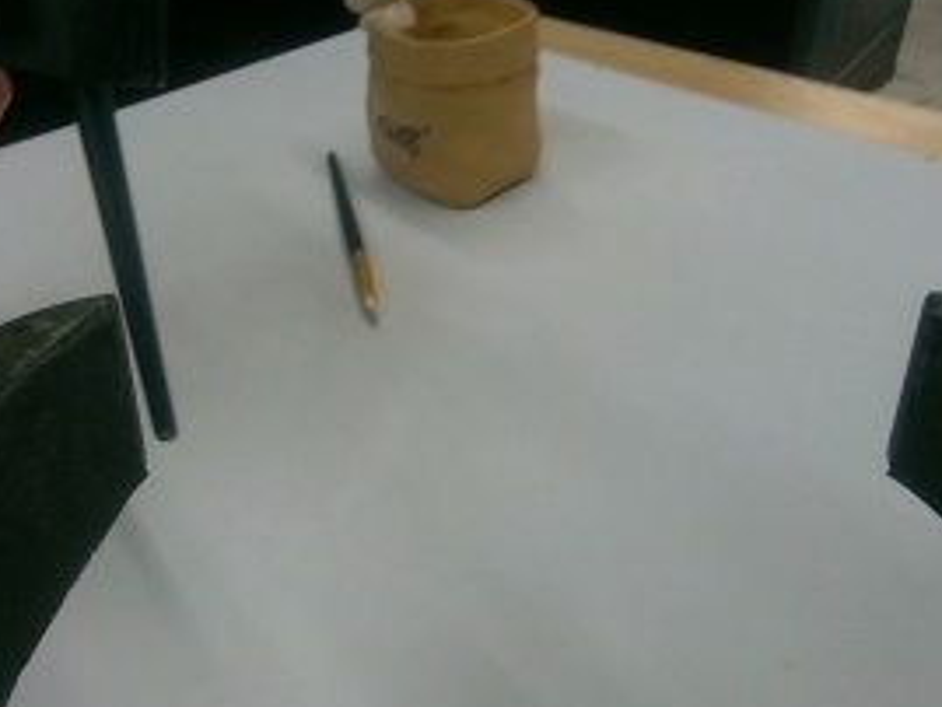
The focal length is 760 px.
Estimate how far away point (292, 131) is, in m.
0.436
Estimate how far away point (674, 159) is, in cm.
37.2
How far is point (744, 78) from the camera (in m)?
0.492
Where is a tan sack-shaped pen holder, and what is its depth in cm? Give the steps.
Pixel: (453, 68)
Endpoints: (369, 96), (534, 96)
Apparent size = 534 - 369 = 165 px
True size ~ 7.3 cm
Depth = focal length * true size / apparent size = 760 * 7.3 / 165 = 33.6 cm
